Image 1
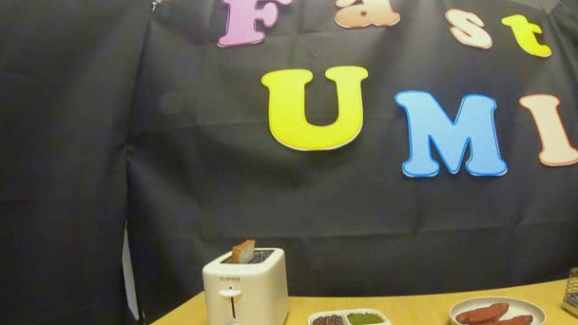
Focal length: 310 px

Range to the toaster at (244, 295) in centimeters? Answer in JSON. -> {"answer_cm": 43.0}
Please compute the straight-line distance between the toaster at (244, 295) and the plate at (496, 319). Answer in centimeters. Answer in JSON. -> {"answer_cm": 47.2}
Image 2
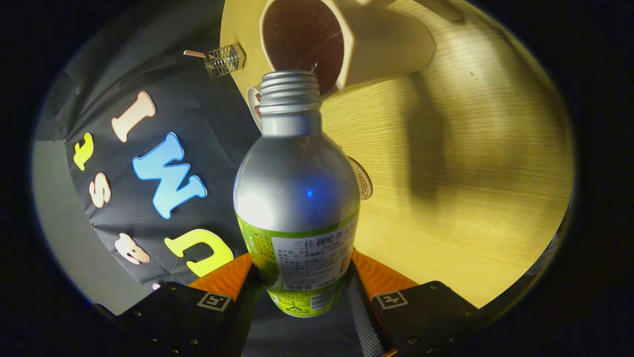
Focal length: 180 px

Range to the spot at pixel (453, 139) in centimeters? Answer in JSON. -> {"answer_cm": 13.7}
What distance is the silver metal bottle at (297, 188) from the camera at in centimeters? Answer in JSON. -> {"answer_cm": 7.0}
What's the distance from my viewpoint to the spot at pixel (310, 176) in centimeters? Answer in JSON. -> {"answer_cm": 7.3}
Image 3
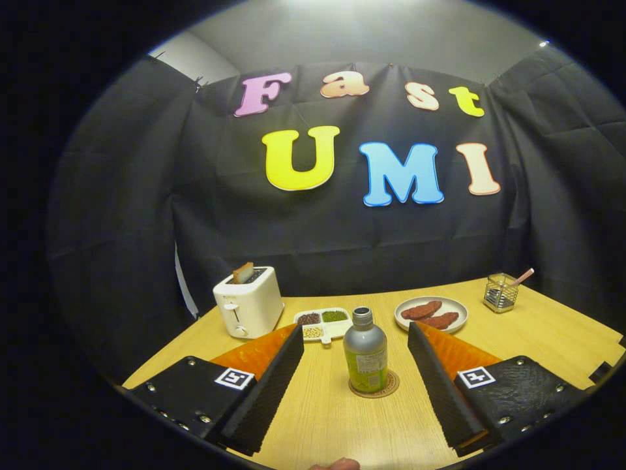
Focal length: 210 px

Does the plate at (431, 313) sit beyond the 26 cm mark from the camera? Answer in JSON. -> {"answer": true}
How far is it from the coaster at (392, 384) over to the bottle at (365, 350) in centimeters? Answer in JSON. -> {"answer_cm": 12.1}
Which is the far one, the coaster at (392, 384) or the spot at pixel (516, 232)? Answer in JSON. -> {"answer": "spot at pixel (516, 232)"}
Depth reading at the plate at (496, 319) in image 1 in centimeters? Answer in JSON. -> {"answer_cm": 39.7}
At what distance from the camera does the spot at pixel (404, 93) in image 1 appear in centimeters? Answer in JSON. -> {"answer_cm": 81.1}
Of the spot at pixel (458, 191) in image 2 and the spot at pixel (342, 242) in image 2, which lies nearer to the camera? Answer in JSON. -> {"answer": "spot at pixel (342, 242) in image 2"}
